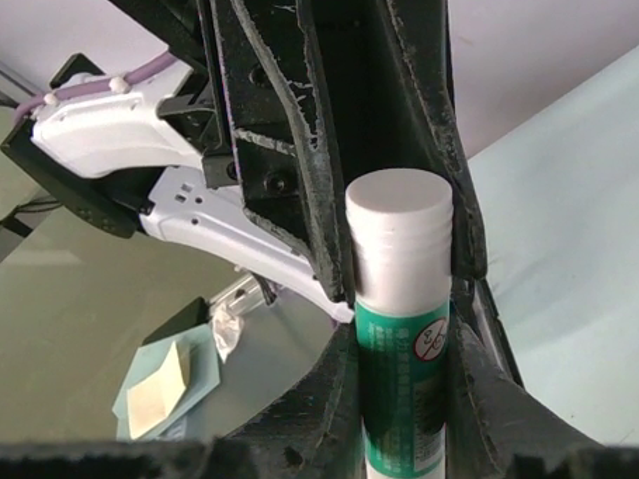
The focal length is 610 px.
- the point at (552, 385) camera distance: 0.503 meters
- the point at (149, 388) depth from viewpoint: 0.925 meters
- lens-to-point at (253, 259) distance: 0.512 meters
- the point at (253, 259)–the point at (149, 388) distance: 0.499 meters
- further back: the point at (587, 274) or the point at (375, 198): The point at (587, 274)
- farther of the point at (200, 329) and the point at (424, 252): The point at (200, 329)
